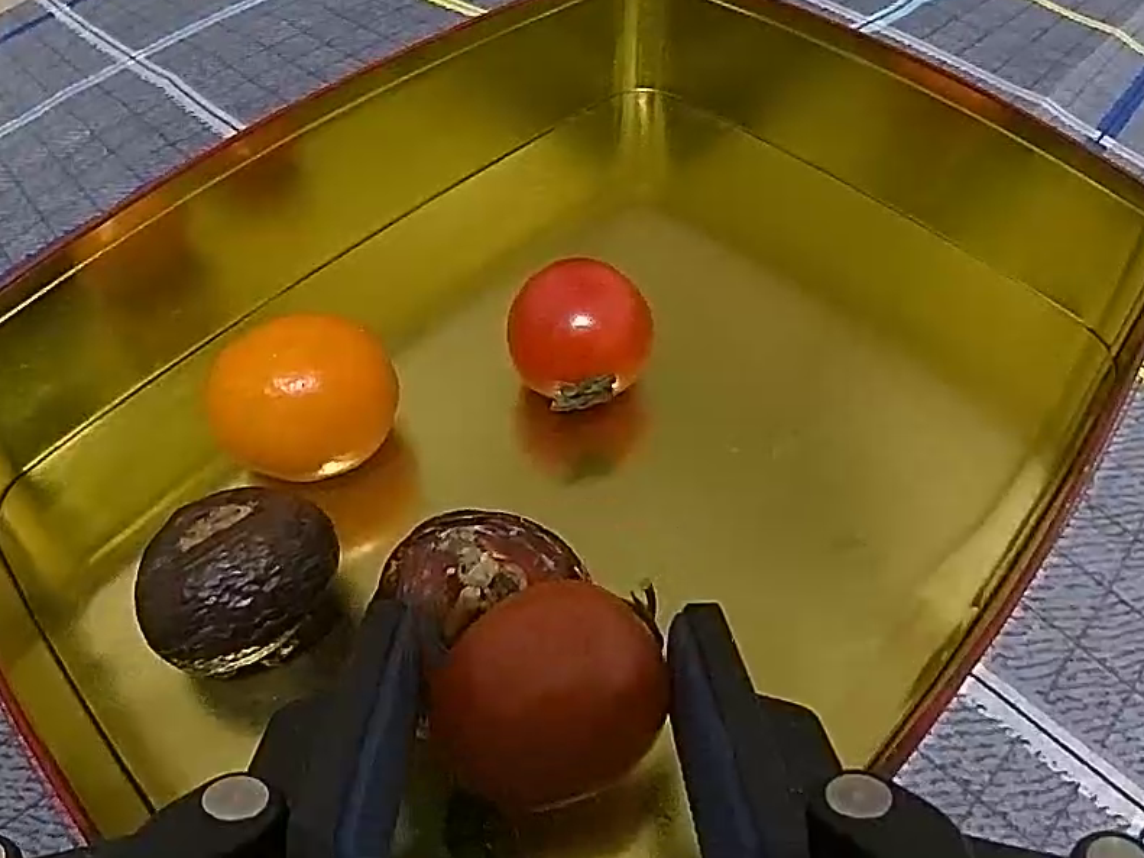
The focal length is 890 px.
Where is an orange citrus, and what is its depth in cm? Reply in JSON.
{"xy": [298, 392], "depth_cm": 16.6}
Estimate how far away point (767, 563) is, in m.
0.171
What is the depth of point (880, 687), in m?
0.152
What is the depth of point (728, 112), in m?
0.258
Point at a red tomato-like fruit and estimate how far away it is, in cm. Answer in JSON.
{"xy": [580, 327], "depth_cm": 17.9}
